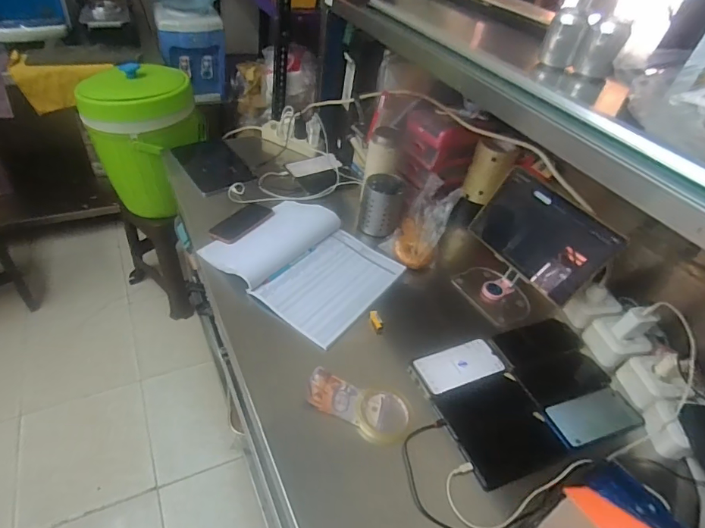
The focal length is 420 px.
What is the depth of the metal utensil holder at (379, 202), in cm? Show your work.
Edge pixels: (387, 173), (376, 238)
Actual span across the view: about 15.6 cm
Apparent span = sqrt((387 - 376)^2 + (238 - 173)^2) = 66 px
Distance from the camera = focal length * actual span / apparent span = 420 * 15.6 / 66 = 99.3 cm
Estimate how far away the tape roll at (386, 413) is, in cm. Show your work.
Edge pixels: (382, 390), (382, 443)
Actual span across the view: about 8.7 cm
Apparent span = 443 - 390 = 53 px
Distance from the camera = focal length * actual span / apparent span = 420 * 8.7 / 53 = 68.9 cm
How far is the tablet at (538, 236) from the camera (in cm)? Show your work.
Edge pixels: (492, 196), (595, 276)
Actual span across the view: about 26.1 cm
Apparent span = sqrt((595 - 492)^2 + (276 - 196)^2) = 130 px
Distance from the camera = focal length * actual span / apparent span = 420 * 26.1 / 130 = 84.3 cm
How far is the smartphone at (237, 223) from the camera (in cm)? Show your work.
Edge pixels: (215, 240), (266, 206)
Actual span across the view: about 14.6 cm
Apparent span = sqrt((266 - 215)^2 + (240 - 206)^2) = 61 px
Distance from the camera = focal length * actual span / apparent span = 420 * 14.6 / 61 = 100.5 cm
